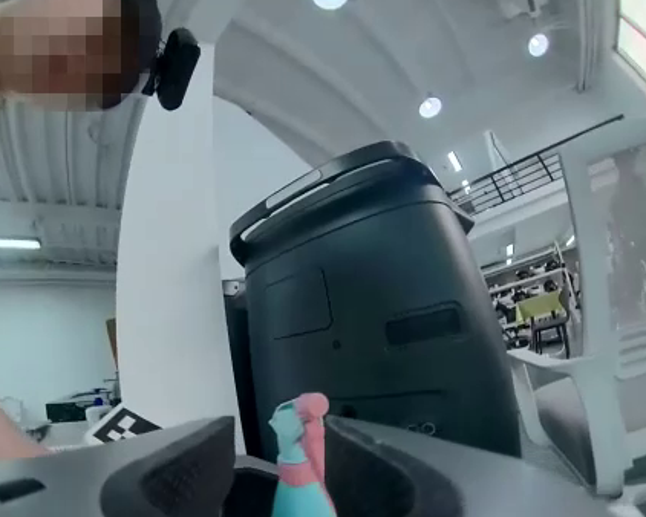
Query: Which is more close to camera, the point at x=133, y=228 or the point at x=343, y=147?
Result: The point at x=133, y=228.
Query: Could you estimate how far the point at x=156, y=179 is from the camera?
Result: About 491 millimetres.
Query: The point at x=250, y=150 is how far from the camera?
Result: About 2435 millimetres.
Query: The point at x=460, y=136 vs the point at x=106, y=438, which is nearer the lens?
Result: The point at x=106, y=438.
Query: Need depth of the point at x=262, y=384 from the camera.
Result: About 451 millimetres.
